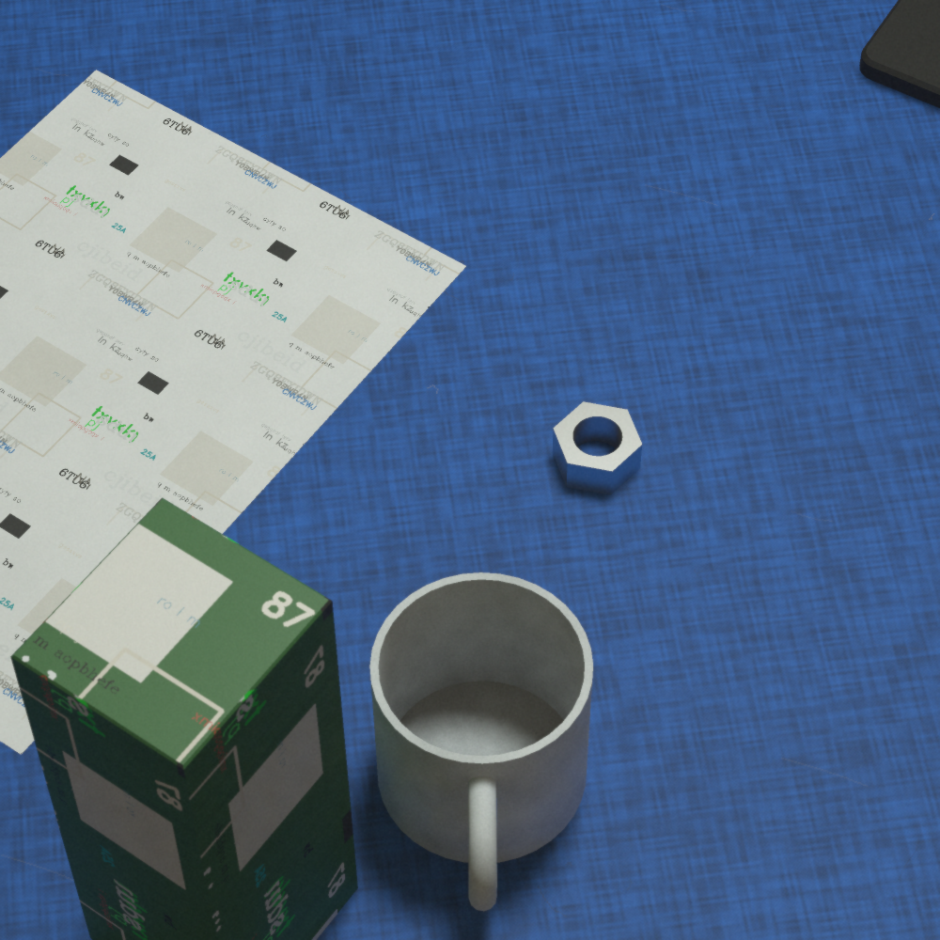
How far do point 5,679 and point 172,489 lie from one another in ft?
0.355

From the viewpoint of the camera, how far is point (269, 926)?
0.891 metres

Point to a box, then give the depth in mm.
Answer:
(194, 741), 766 mm

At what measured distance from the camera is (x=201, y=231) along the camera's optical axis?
1142 mm

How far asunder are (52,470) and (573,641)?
254 mm

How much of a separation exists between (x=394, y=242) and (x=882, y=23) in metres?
0.257

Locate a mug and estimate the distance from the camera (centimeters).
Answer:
[481, 699], 99.6 centimeters

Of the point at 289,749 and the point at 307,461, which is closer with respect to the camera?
the point at 289,749

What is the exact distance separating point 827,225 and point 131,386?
0.314 meters

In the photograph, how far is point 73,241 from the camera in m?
1.139

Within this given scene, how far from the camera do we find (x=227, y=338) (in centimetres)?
110.6

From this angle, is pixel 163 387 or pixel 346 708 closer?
pixel 346 708

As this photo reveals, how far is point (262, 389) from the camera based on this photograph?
1.090m

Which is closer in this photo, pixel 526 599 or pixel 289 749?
pixel 289 749

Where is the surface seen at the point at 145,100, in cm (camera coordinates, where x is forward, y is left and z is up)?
(118.9, 14.9, 17.0)

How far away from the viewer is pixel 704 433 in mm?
1075

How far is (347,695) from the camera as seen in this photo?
3.289 ft

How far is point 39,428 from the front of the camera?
1079mm

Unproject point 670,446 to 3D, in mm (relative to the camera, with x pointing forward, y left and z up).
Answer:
(1072, -83, 10)
